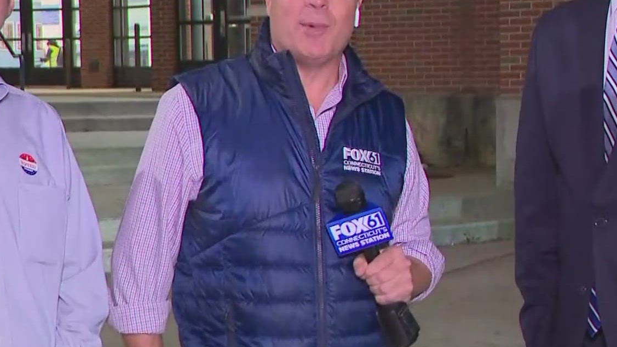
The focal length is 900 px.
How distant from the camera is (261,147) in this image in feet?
6.62

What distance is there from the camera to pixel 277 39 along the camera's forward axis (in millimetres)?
2101

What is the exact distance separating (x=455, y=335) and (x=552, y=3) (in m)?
4.80

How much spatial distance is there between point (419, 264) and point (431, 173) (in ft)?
29.9

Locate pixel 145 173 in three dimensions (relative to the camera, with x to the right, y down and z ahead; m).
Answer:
(-0.37, 0.00, 2.05)

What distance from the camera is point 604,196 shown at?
6.13 ft

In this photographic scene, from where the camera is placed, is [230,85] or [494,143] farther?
[494,143]

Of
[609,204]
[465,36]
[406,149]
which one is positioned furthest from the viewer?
[465,36]

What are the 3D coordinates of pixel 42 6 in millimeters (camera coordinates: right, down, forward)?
(-6767, -4271, 23176)

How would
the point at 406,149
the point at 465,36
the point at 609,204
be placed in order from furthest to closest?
the point at 465,36 > the point at 406,149 > the point at 609,204

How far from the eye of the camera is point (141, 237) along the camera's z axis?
207 centimetres

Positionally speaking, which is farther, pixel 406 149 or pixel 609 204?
pixel 406 149

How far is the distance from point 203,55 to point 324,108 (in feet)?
46.3

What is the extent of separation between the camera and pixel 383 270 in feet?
6.43

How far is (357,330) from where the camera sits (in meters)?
2.04

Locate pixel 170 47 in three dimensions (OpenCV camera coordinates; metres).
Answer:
(-2.47, -2.27, 16.21)

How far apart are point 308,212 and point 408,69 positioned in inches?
397

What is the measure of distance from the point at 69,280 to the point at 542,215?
111 cm

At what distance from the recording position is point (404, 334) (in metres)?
1.99

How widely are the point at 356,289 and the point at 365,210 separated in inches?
7.9

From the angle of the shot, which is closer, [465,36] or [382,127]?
[382,127]

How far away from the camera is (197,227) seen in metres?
2.07

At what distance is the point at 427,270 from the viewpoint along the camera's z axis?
7.41ft
